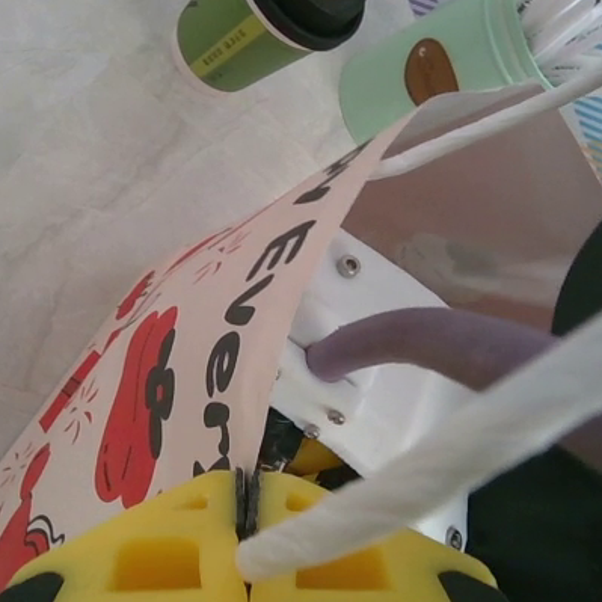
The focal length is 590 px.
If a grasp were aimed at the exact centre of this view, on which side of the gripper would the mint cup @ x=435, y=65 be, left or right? right
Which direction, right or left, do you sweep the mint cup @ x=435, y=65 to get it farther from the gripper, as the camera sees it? right
